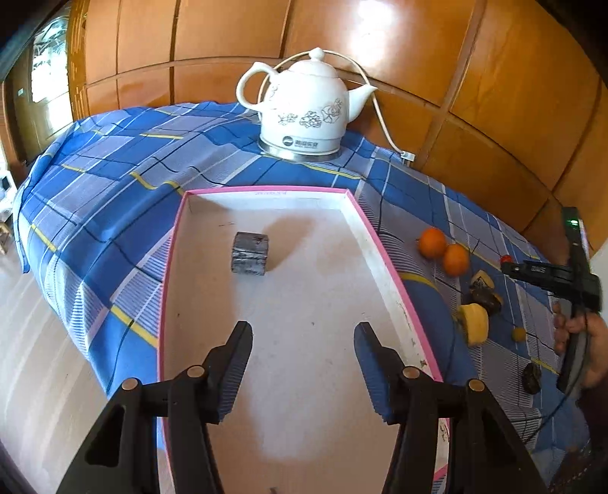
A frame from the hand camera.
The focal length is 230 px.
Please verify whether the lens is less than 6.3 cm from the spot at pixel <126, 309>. no
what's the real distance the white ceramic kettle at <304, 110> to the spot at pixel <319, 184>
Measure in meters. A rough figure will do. 0.12 m
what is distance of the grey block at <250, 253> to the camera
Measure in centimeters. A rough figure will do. 18 cm
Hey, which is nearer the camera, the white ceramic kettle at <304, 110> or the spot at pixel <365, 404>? the spot at pixel <365, 404>
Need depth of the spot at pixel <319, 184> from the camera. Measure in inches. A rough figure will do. 12 in
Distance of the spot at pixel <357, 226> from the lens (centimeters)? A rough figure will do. 25 cm
